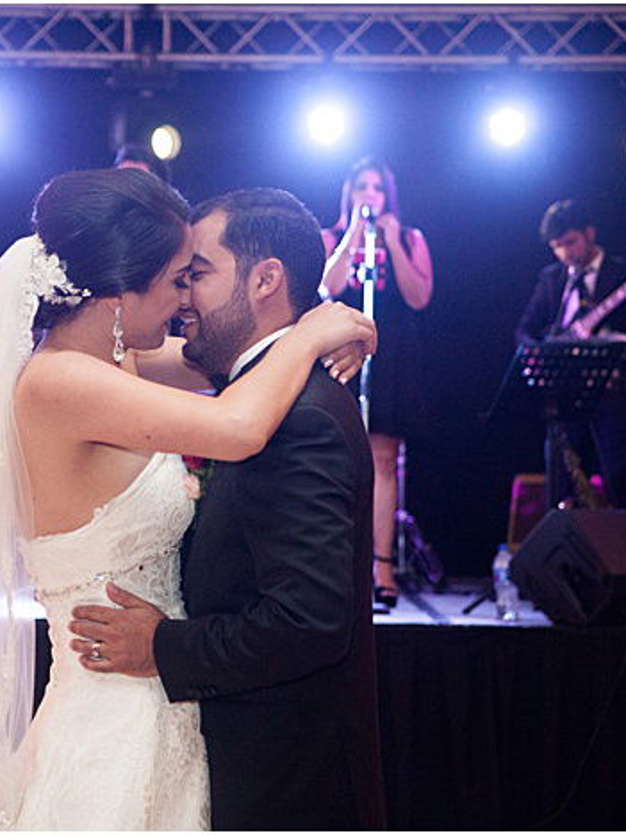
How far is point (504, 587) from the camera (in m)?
5.516
